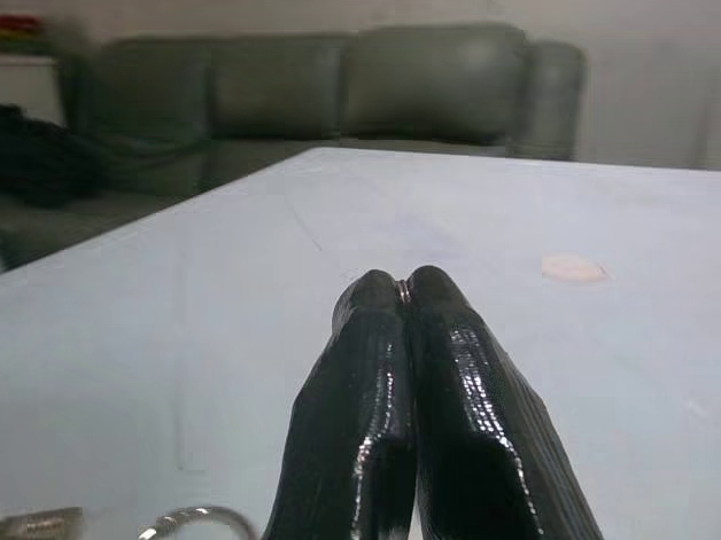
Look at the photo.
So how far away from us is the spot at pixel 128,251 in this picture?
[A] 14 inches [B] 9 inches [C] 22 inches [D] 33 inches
A
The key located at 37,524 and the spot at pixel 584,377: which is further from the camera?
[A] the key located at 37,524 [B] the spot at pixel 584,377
B
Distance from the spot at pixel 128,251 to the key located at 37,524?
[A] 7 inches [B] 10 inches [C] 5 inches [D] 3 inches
B
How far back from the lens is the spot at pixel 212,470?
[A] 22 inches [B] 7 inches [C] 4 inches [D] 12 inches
B
